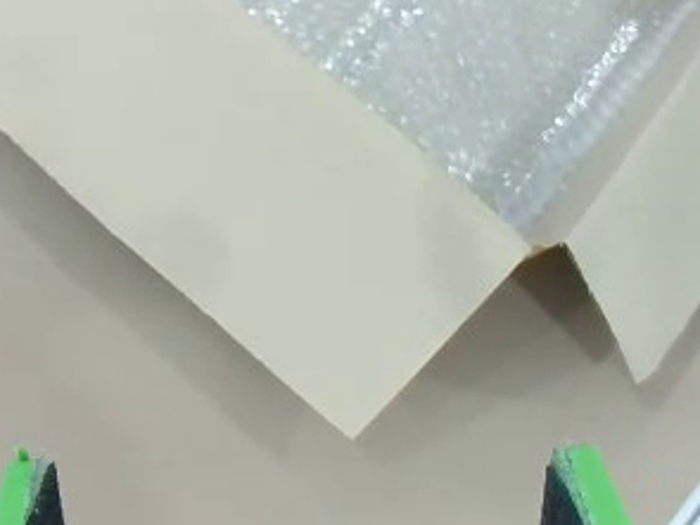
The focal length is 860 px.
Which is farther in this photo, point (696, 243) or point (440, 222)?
point (696, 243)

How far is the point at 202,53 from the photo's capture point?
384mm

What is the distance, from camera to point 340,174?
1.263ft

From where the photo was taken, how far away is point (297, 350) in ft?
1.353

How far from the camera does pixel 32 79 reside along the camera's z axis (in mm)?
408

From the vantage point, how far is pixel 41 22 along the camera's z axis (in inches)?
15.71

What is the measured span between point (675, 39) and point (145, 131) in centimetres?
29.5

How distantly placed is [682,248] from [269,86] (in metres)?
0.226

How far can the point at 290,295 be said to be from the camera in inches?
15.98

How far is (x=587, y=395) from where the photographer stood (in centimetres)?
47.5

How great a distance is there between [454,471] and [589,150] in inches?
7.34

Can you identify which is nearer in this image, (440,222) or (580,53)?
(440,222)

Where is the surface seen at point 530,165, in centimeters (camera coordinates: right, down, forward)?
(10.2, -5.4, 47.5)

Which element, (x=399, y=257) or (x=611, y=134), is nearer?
(x=399, y=257)

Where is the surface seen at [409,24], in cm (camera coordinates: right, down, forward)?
(3.6, -13.7, 48.5)

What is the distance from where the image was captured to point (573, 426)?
1.546ft

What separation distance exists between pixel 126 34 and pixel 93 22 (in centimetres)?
1.9

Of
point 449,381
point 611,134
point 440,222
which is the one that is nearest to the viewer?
point 440,222

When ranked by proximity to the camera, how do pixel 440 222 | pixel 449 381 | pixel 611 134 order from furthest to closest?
pixel 449 381, pixel 611 134, pixel 440 222

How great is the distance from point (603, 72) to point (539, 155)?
0.070 metres

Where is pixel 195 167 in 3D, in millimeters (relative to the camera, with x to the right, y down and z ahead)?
(-73, -45, 400)

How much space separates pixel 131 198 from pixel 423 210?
5.65 inches

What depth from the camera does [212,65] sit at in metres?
0.385
